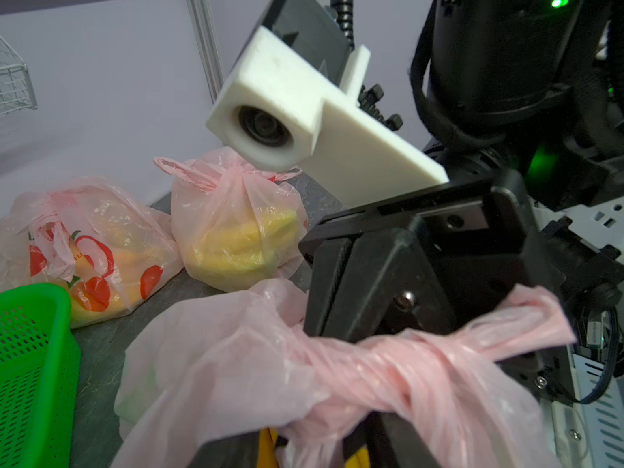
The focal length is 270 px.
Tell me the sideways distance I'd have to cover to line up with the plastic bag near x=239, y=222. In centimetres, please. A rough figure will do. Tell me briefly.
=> Close to 10 centimetres left.
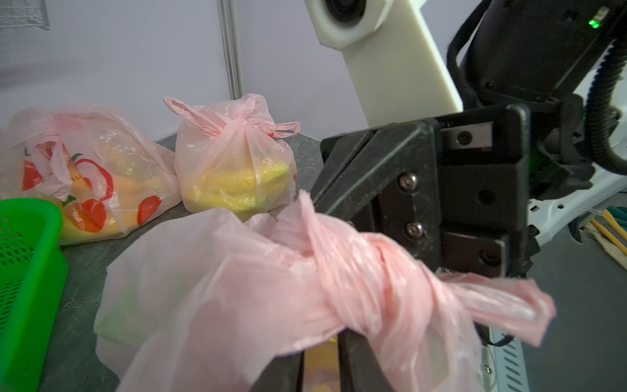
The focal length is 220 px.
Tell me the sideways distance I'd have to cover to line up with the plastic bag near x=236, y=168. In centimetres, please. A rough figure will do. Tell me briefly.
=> Close to 13 centimetres left.
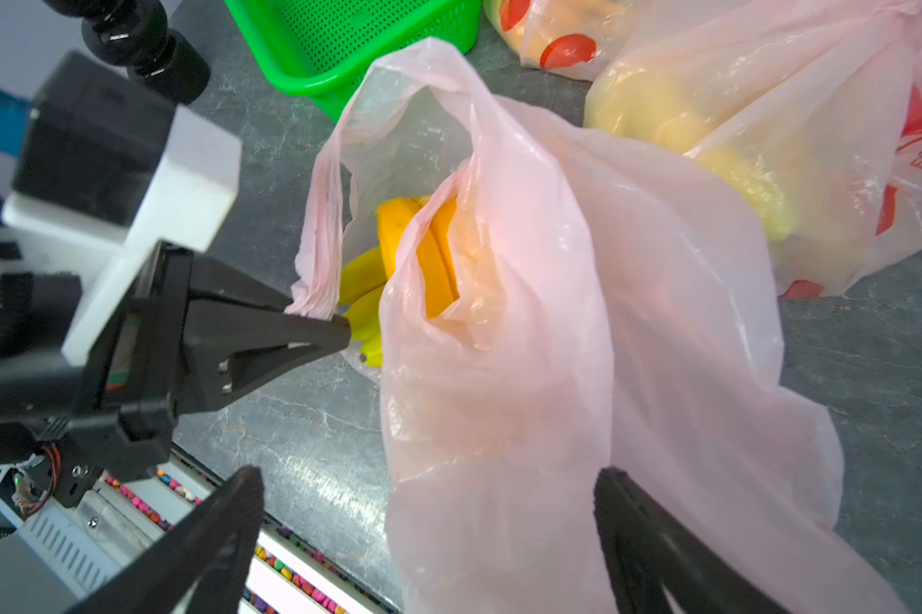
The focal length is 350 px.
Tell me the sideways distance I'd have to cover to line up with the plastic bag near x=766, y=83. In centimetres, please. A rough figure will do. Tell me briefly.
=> Close to 19 centimetres right.
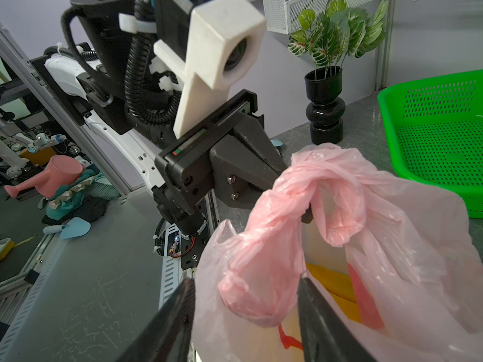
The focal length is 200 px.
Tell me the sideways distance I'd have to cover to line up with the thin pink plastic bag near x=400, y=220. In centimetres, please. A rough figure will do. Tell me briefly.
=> Close to 9 centimetres right.
